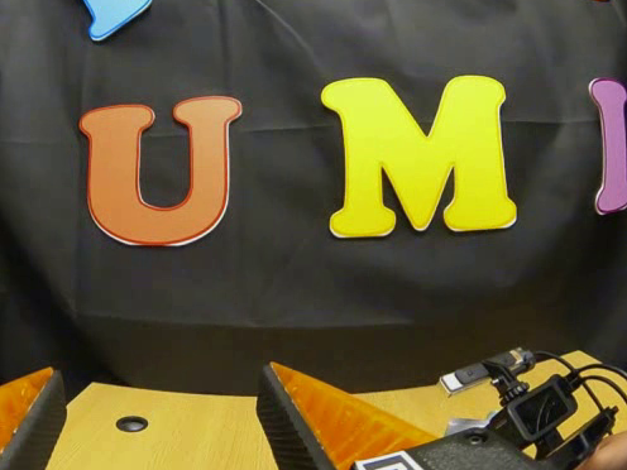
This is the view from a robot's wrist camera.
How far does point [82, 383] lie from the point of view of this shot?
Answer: Looking through the camera, point [82, 383] is about 68.6 centimetres away.
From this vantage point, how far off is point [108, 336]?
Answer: Point [108, 336] is at a depth of 67.4 centimetres.
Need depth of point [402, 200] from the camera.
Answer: Measured from the camera, point [402, 200] is 67.8 centimetres away.
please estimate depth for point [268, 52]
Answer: The estimated depth of point [268, 52] from the camera is 66.8 centimetres.
